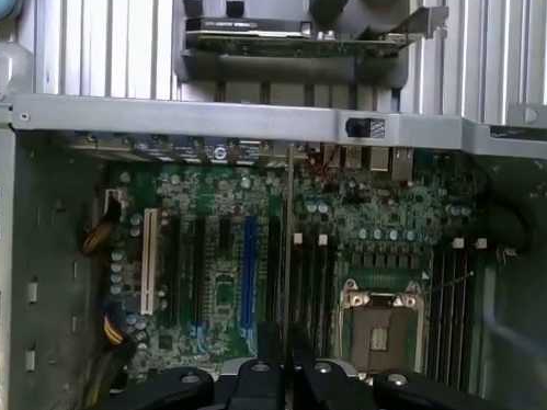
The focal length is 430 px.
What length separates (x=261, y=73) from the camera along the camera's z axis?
378mm

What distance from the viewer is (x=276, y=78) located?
0.381 meters

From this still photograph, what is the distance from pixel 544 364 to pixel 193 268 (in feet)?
0.887

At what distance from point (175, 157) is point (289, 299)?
154 millimetres

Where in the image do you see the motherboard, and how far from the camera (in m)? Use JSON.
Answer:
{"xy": [218, 198], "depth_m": 0.363}

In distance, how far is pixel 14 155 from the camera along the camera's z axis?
0.675ft

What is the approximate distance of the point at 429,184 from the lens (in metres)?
0.381

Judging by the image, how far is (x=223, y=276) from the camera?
36.5 centimetres

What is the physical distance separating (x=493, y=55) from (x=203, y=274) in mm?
332

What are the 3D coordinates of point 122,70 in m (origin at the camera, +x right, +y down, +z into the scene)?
(-0.132, -0.117, 0.368)

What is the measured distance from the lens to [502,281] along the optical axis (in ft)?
1.214

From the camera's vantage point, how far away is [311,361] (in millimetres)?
117

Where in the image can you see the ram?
(288, 242)

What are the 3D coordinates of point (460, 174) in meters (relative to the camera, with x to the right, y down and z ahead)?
(0.163, -0.026, 0.384)

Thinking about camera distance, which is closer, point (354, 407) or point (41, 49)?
point (354, 407)

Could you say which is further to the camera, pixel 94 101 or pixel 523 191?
pixel 523 191

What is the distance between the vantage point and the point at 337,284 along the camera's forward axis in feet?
1.229

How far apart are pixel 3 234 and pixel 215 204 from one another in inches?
7.05

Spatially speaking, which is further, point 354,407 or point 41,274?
point 41,274
